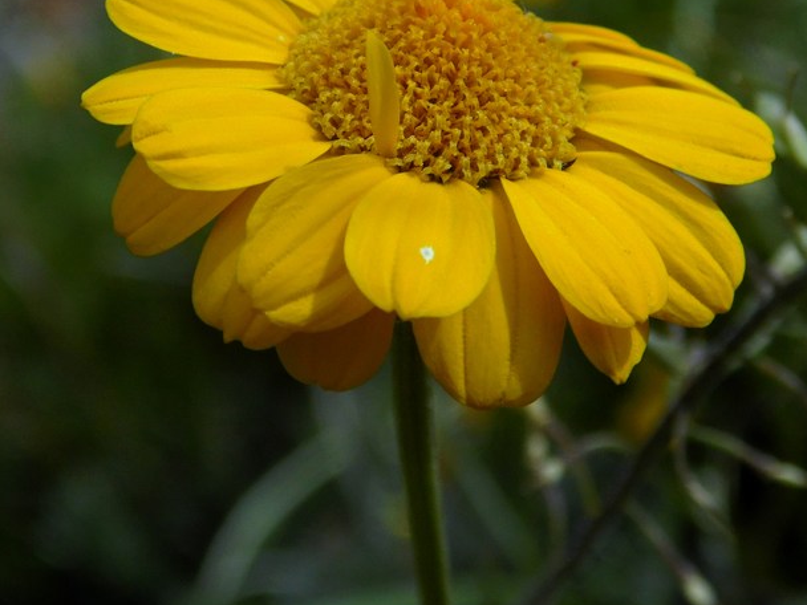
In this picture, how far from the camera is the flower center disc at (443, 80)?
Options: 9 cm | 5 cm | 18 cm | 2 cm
9 cm
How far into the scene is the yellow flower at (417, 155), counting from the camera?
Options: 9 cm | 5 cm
9 cm
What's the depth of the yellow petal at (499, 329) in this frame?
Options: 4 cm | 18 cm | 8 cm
8 cm
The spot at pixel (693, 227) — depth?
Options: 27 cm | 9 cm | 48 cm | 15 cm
9 cm
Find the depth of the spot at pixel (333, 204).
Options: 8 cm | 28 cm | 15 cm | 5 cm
8 cm
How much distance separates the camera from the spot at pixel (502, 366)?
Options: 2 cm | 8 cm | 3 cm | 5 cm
8 cm
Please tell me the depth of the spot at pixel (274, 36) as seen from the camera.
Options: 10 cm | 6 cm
10 cm
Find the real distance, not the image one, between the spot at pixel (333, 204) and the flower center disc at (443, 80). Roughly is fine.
1 cm
